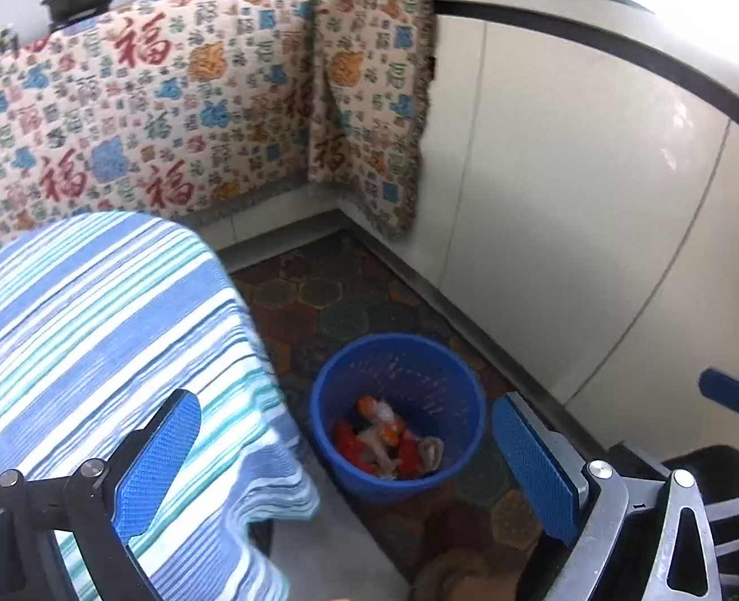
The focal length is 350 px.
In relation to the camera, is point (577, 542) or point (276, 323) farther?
point (276, 323)

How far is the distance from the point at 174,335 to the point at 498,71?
61.3 centimetres

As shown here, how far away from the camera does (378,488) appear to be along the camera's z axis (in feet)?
1.39

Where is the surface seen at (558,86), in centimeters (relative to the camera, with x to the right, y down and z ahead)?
(29.8, -32.3, 40.3)

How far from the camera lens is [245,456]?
242 mm

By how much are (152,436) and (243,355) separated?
20.8 cm

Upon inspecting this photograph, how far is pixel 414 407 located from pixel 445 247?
364 mm

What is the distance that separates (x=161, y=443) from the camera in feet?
0.26

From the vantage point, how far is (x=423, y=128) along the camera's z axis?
677 mm

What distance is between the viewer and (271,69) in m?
0.68

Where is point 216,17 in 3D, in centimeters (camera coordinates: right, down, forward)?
(-31.4, -60.6, 50.7)

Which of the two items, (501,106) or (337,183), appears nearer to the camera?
(501,106)

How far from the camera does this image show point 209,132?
2.264 feet

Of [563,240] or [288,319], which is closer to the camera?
[563,240]

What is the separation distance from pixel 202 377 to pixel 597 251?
571 mm

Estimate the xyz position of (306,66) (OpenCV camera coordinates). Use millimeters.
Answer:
(-149, -589, 724)

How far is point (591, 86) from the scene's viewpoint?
359 millimetres

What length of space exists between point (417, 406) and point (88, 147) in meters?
0.89

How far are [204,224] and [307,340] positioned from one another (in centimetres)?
41.7

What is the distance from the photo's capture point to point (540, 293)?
24.08 inches

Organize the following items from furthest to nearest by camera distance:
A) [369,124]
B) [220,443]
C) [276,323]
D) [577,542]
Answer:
[276,323]
[369,124]
[220,443]
[577,542]

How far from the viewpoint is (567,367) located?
611 mm

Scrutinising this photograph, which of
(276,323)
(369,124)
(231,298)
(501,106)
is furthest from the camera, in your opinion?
(276,323)
